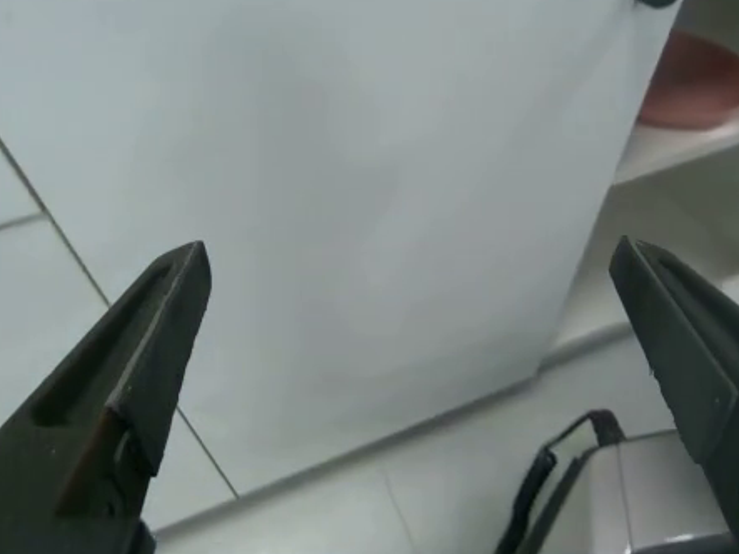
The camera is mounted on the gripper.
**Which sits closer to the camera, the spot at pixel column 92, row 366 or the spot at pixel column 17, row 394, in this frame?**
spot at pixel column 92, row 366

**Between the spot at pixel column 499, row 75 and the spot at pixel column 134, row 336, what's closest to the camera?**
spot at pixel column 134, row 336

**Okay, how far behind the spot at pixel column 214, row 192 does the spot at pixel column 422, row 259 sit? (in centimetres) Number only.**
12.7

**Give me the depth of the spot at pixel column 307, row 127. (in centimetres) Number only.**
29.3

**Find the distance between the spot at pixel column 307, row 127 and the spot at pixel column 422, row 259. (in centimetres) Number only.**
16.6

